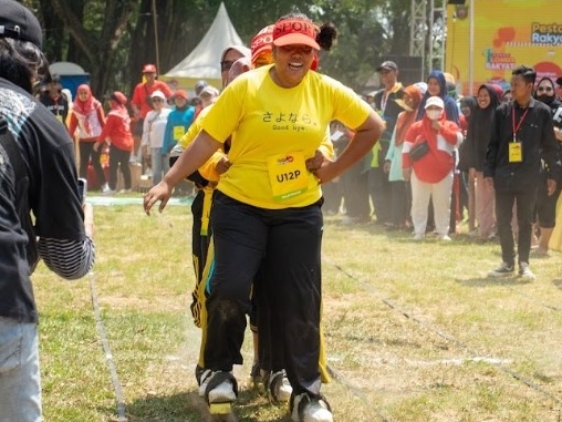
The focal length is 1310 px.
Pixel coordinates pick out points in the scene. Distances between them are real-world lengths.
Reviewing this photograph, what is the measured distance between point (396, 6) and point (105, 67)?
79.1 feet

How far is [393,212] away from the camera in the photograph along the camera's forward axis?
1842 centimetres

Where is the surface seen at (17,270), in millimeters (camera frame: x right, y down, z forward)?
(-735, 166, 3698)

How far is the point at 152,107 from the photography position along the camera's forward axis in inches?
973

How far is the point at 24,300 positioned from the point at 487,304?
296 inches

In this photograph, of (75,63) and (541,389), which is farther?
(75,63)

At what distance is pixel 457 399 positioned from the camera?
23.1 ft

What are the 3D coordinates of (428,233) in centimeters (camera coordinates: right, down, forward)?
(196, 29, 1743)

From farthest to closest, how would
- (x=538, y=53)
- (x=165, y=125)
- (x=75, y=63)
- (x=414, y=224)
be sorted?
1. (x=75, y=63)
2. (x=538, y=53)
3. (x=165, y=125)
4. (x=414, y=224)

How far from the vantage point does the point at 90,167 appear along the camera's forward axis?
24799 millimetres

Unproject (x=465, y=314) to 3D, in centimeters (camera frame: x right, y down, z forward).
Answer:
(143, 80, 1020)

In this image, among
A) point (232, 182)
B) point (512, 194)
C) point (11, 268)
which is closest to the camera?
point (11, 268)

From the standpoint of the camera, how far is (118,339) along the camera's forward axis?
29.2 ft

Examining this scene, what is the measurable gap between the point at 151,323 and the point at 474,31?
23181 mm

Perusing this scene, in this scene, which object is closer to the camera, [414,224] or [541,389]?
[541,389]

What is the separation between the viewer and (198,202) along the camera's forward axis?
7311 mm

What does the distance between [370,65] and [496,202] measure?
154 ft

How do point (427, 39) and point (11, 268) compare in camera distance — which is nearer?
point (11, 268)

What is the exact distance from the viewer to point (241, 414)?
22.2 ft

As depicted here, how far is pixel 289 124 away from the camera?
20.4ft

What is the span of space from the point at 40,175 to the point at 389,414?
3.35 metres

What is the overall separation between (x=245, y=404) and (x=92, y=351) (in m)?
1.74

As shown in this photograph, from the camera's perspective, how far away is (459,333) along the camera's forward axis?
9336 millimetres
